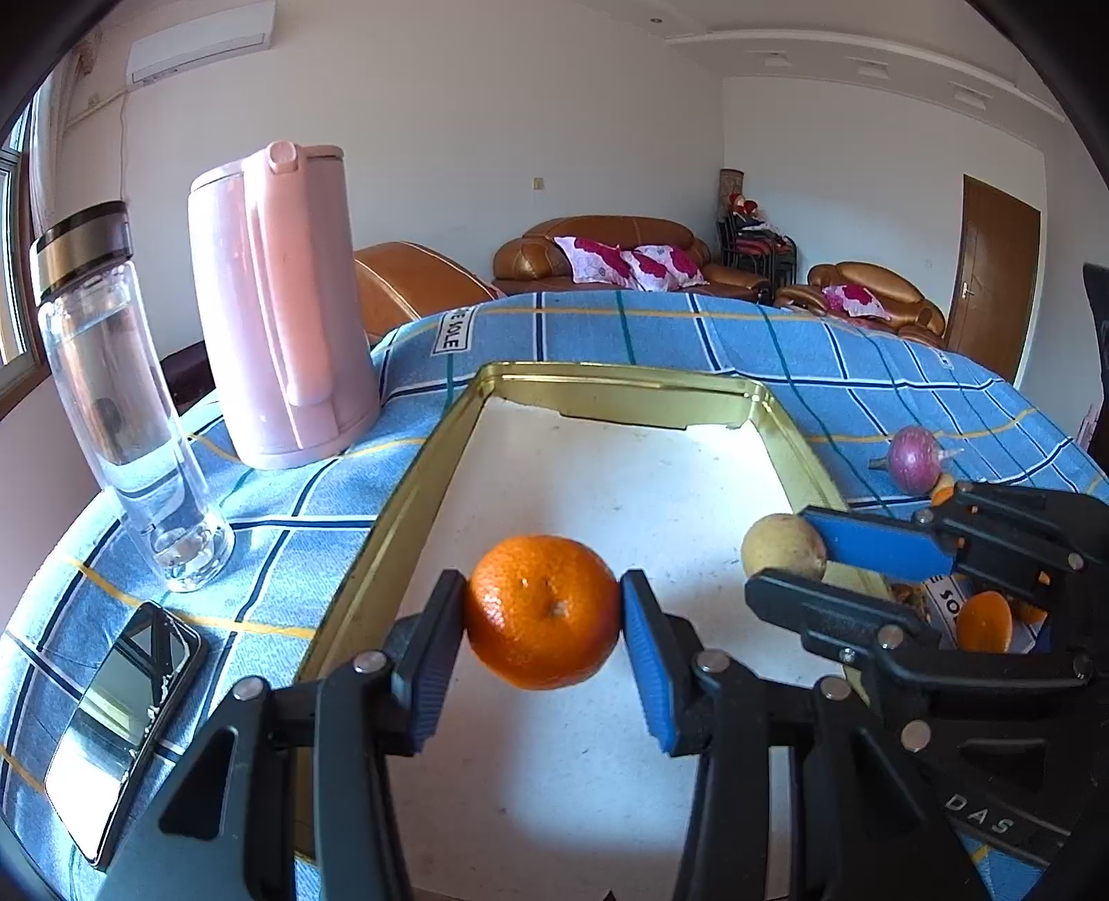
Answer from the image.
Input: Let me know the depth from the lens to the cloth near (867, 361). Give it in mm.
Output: 346mm.
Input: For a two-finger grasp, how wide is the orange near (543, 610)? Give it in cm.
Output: 4.1cm.
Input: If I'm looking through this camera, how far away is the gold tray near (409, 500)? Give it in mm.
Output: 180mm.
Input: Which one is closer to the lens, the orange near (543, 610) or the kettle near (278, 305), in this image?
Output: The orange.
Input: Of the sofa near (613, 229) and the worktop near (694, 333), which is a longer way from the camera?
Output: The sofa.
